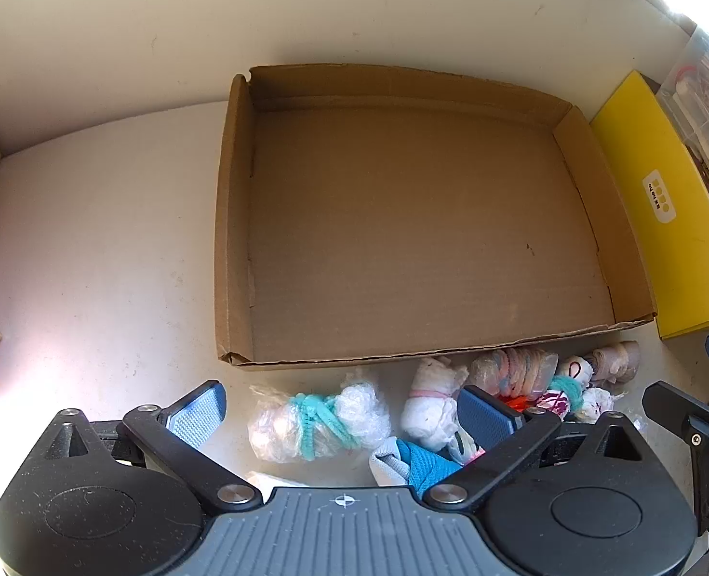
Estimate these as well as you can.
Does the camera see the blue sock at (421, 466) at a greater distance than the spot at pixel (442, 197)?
no
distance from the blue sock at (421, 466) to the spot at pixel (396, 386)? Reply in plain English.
Approximately 0.063 meters.
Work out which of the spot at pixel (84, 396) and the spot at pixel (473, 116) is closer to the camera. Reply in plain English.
The spot at pixel (84, 396), I think.
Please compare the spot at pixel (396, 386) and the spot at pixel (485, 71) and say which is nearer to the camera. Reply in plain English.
It's the spot at pixel (396, 386).
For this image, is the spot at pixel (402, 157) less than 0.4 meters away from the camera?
yes
